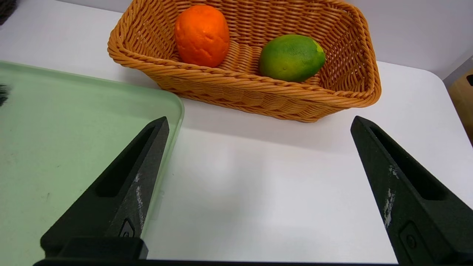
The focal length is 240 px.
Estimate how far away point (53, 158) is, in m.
0.27
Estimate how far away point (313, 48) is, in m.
0.30
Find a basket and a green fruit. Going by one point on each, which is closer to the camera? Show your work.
Basket: at (229, 86), depth ≈ 24.8 cm
Green fruit: at (293, 54), depth ≈ 29.9 cm
Depths: 24.8 < 29.9
Answer: basket
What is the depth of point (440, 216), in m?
0.07
